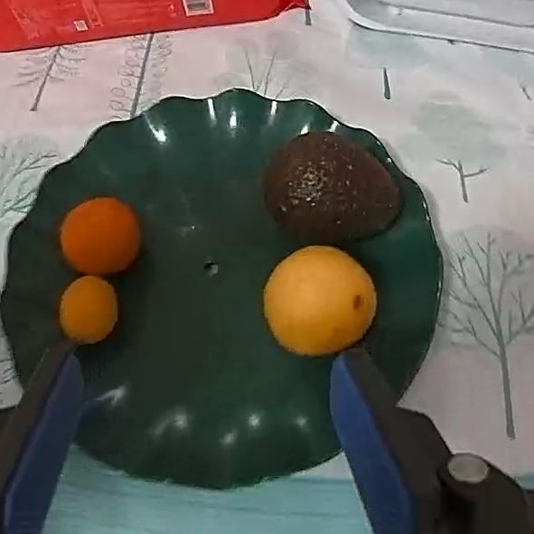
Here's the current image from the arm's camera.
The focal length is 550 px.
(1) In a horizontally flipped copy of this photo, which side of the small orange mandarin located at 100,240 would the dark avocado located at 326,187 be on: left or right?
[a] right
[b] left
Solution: b
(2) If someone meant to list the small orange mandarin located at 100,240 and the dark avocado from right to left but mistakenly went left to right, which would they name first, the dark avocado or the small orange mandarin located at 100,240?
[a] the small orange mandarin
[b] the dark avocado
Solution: a
